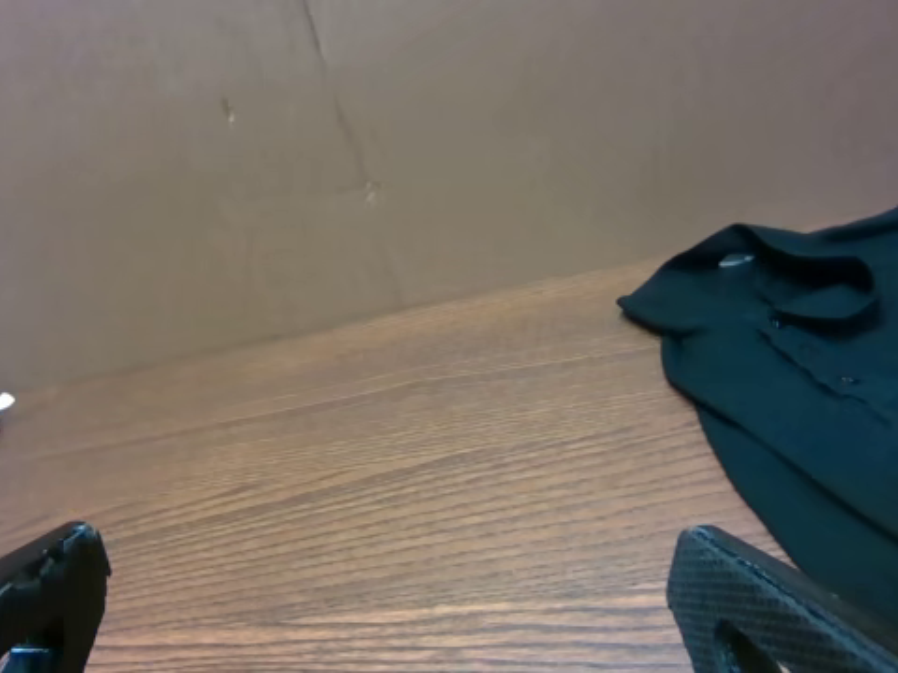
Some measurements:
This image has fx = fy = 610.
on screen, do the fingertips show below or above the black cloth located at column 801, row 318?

below

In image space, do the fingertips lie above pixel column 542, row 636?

yes

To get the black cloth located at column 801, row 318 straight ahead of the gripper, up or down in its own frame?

down

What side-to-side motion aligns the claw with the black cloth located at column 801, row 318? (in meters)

right 0.266 meters

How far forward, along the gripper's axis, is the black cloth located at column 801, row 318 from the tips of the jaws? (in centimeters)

28.8 centimeters

